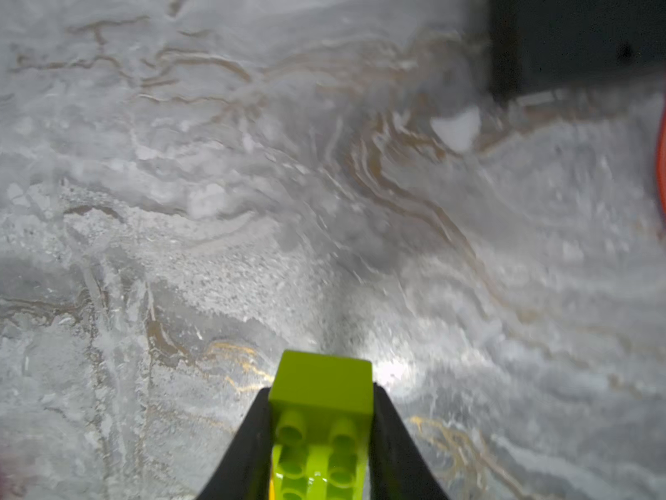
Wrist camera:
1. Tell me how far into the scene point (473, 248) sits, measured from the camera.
It's 5.6 in away.
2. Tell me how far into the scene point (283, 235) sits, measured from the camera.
It's 5.9 in away.
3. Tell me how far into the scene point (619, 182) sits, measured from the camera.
It's 5.1 in away.
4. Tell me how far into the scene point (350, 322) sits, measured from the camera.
It's 6.0 in away.
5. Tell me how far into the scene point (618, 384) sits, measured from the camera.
It's 5.7 in away.
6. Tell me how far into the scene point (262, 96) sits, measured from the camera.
It's 5.5 in away.
